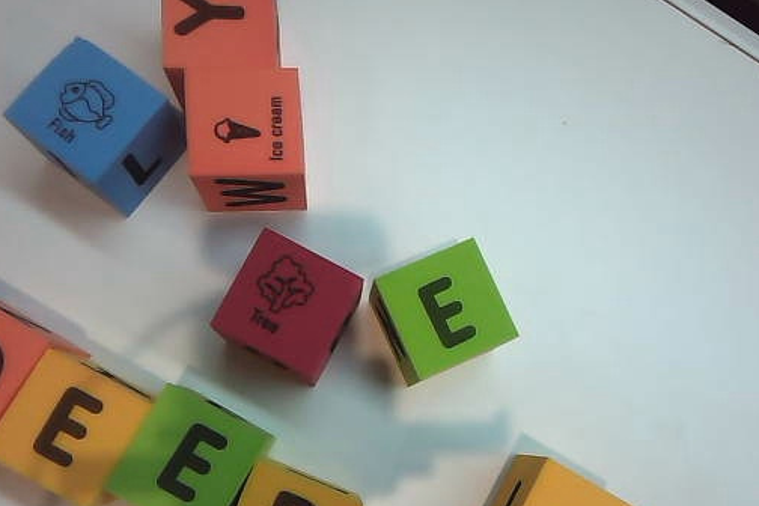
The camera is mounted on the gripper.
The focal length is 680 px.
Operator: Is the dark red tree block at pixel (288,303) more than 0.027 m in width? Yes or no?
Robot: yes
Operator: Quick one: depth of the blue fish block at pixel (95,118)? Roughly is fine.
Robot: It's roughly 0.30 m from the lens.
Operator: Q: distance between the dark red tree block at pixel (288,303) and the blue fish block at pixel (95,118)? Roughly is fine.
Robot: Around 0.12 m, point to point.
